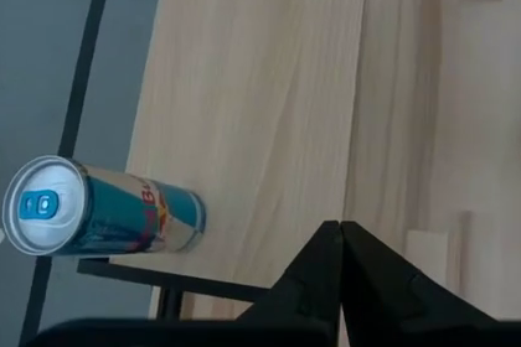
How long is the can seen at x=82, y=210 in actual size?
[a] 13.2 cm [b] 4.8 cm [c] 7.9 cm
a
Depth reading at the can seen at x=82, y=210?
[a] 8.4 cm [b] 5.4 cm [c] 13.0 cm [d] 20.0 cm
d
